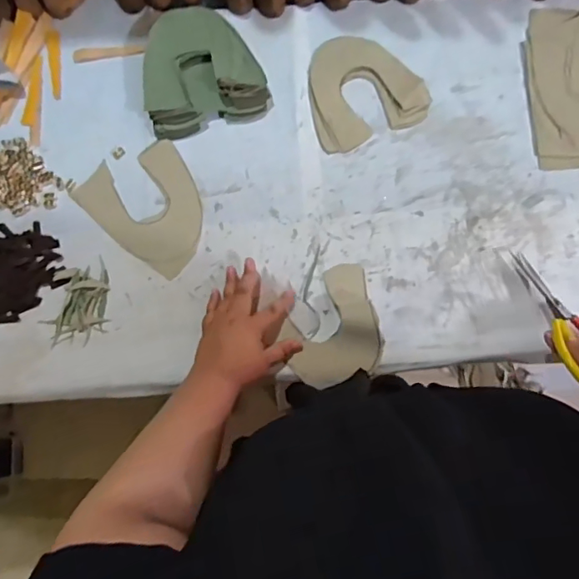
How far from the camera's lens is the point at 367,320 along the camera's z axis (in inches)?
26.44

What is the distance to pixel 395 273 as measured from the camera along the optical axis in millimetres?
696

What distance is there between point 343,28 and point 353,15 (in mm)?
29

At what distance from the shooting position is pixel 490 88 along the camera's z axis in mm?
763

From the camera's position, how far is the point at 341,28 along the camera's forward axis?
0.789 meters

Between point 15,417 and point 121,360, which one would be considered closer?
point 121,360

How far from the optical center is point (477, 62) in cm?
77.4

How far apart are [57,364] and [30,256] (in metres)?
0.153

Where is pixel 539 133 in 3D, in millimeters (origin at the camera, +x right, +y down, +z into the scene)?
(357, -224, 741)

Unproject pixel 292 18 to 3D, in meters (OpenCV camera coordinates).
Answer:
(0.005, -0.421, 0.806)

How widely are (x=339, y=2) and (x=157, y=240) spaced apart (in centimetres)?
45.6

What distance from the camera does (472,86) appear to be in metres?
0.764

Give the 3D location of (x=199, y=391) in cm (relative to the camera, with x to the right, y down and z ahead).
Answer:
(-9.9, 11.3, 57.3)

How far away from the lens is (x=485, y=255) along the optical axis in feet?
2.292

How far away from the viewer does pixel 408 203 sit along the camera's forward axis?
72.3 centimetres

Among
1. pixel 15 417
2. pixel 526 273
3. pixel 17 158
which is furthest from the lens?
pixel 15 417

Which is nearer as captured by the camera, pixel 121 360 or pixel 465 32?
pixel 121 360

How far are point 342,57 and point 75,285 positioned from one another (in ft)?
1.668

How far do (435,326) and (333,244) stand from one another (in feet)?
0.572

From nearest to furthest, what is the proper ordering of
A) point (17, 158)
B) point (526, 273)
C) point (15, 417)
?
point (526, 273) → point (17, 158) → point (15, 417)

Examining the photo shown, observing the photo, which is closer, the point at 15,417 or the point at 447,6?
the point at 447,6

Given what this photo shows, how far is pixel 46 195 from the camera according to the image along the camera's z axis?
0.745 meters

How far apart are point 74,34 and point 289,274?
51.7cm
